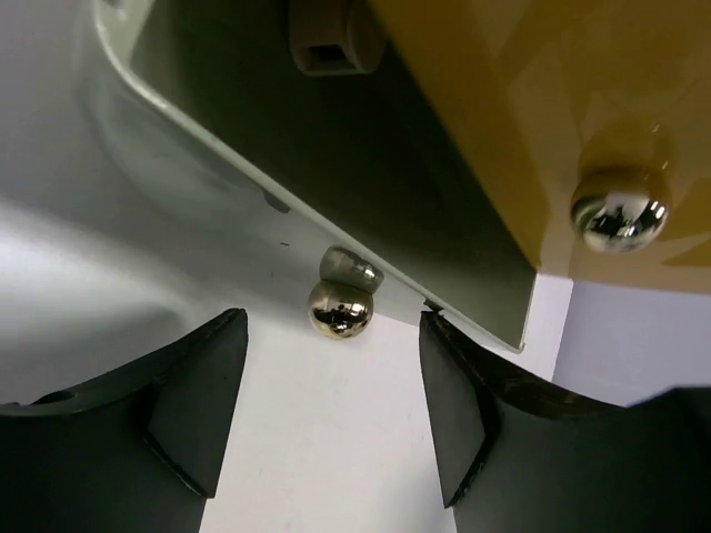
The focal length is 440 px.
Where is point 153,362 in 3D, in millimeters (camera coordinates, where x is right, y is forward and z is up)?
(-42, 95, -20)

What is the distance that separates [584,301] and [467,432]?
94.3cm

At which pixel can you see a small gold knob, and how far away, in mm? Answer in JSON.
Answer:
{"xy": [340, 308], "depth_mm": 147}

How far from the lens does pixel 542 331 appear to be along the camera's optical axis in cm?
70.5

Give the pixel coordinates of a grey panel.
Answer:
(333, 156)

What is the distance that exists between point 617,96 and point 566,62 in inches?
0.54

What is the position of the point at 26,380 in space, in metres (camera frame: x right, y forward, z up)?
(-0.098, 0.131, -0.033)

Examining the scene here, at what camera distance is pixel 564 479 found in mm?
55

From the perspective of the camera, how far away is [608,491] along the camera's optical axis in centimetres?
4.6

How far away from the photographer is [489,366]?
93 mm

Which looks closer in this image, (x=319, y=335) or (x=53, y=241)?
(x=53, y=241)

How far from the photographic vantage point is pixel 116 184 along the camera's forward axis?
0.144m

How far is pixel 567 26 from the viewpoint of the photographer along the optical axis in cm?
7.6

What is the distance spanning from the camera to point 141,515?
0.078m

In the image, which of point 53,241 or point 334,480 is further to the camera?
point 334,480

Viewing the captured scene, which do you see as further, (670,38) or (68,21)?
(68,21)

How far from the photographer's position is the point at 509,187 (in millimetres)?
134

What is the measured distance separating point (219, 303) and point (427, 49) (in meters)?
0.133

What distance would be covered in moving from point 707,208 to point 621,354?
859mm
